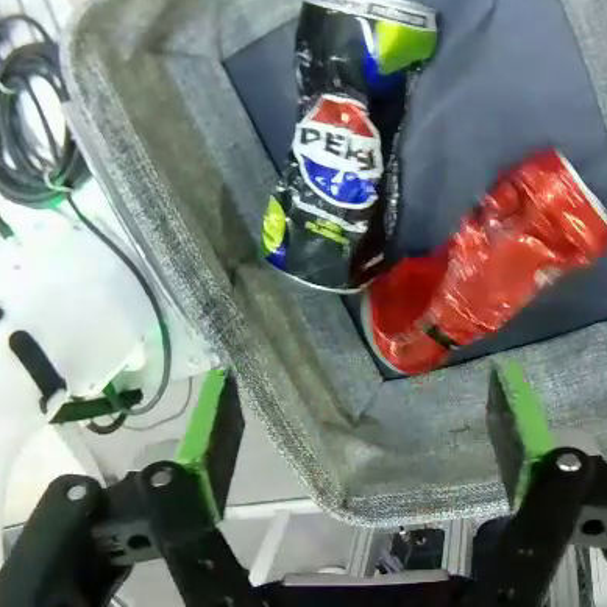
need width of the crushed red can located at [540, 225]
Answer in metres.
Close to 0.045 metres.
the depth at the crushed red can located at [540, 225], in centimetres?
Estimated at 22.6 centimetres.
